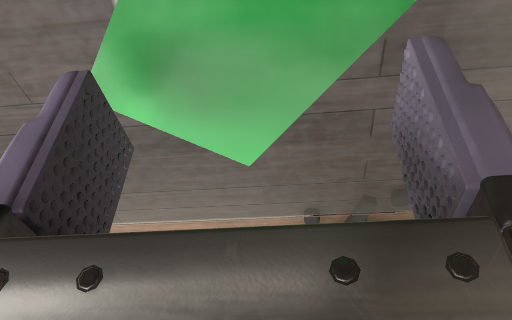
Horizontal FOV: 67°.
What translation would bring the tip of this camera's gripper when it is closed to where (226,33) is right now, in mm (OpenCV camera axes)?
(-8, -24, 4)

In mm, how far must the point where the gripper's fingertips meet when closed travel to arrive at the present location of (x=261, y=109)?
31

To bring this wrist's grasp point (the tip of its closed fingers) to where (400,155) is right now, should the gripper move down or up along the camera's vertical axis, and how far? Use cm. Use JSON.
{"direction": "down", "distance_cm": 1.8}

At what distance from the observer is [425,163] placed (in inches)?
3.99

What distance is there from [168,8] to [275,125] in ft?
0.213

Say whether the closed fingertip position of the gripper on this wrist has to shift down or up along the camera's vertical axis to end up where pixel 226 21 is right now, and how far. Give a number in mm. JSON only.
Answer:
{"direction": "up", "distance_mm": 27}

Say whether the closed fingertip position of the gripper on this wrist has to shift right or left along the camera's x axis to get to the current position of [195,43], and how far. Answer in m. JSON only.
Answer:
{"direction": "left", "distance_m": 0.019}

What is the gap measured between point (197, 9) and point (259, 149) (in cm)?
7.2

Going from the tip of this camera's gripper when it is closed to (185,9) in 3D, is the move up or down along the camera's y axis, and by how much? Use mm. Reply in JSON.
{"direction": "up", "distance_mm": 30}

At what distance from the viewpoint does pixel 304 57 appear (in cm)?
14.1

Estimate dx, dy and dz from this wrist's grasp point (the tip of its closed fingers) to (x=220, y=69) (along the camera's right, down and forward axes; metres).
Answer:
(-0.011, -0.014, 0.016)

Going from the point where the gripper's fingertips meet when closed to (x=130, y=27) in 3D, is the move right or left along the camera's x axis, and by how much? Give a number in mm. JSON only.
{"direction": "left", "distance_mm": 41}

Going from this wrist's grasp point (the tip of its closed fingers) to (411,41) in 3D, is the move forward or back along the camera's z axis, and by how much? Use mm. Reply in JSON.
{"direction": "back", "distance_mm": 22}

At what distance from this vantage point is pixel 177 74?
5.82 inches

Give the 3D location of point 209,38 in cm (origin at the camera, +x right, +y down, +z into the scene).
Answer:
(-1.6, -4.2, 13.6)

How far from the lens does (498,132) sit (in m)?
0.083

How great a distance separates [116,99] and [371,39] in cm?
10.1

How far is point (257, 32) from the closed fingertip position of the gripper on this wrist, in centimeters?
2.4

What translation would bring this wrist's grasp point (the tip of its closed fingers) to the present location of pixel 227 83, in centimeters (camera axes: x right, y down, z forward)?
(-0.9, -1.0, 2.1)

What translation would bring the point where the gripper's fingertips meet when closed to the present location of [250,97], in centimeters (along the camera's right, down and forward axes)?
(0.0, -0.5, 2.6)
